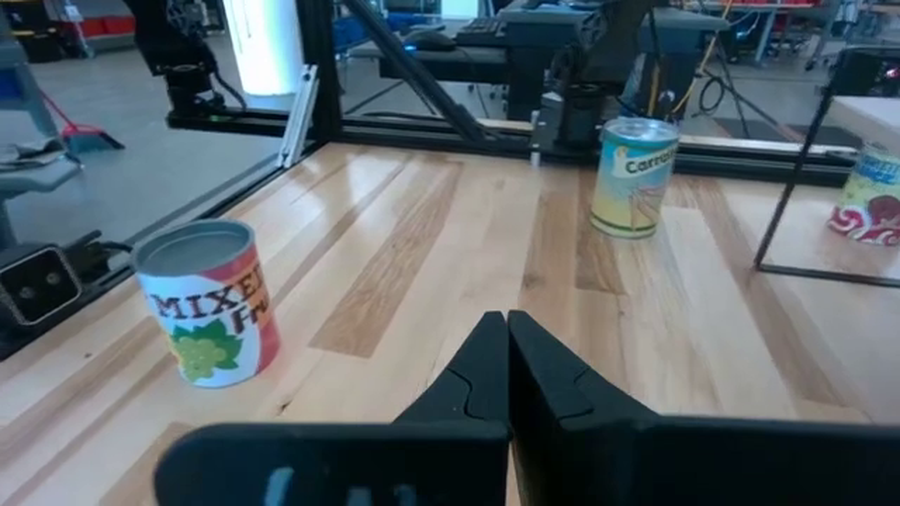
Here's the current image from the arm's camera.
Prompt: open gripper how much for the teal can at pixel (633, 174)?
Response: The teal can at pixel (633, 174): about 6.3 centimetres.

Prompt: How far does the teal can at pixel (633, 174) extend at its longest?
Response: I make the teal can at pixel (633, 174) about 11.1 centimetres.

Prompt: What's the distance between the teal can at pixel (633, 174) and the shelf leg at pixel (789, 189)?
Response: Estimated: 11.9 centimetres.

